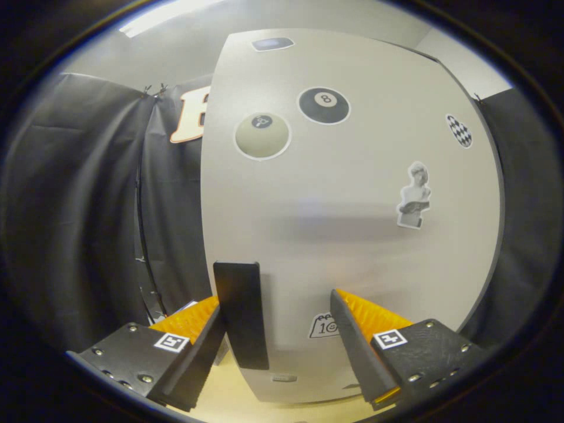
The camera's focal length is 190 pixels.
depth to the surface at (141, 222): 28.3 inches.
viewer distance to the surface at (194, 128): 27.6 inches.
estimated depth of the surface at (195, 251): 31.1 inches.
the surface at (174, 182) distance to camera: 28.6 inches.
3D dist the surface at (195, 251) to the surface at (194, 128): 24.6 inches.
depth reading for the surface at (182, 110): 27.4 inches.
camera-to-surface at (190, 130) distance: 27.5 inches.
